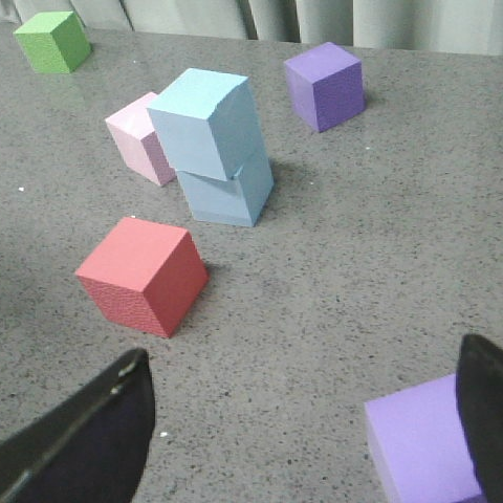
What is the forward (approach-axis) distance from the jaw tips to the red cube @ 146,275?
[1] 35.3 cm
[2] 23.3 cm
2

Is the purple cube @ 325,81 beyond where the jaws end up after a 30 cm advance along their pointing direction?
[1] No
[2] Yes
2

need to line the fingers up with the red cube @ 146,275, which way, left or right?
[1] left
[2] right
1

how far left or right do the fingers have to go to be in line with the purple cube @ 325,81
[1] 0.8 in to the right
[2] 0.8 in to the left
1

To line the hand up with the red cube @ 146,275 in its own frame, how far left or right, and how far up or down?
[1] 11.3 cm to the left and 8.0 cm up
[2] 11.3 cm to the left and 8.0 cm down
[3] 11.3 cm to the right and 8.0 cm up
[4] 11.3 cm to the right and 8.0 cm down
2

